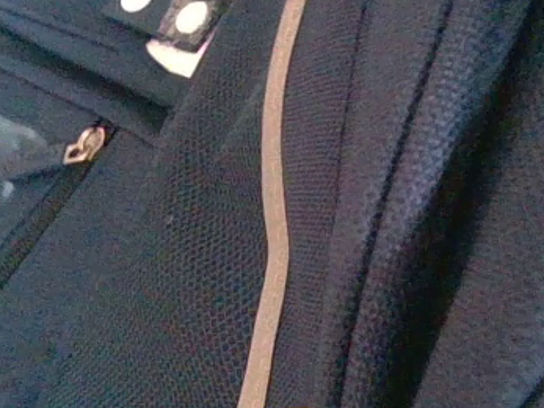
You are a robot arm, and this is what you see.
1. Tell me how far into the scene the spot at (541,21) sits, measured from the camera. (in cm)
6.1 centimeters
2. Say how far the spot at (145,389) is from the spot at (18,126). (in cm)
14.6 centimeters
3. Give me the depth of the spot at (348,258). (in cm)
6.8 centimeters
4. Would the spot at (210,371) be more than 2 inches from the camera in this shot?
yes
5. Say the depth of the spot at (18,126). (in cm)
25.5 centimeters
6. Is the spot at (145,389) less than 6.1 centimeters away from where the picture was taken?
no
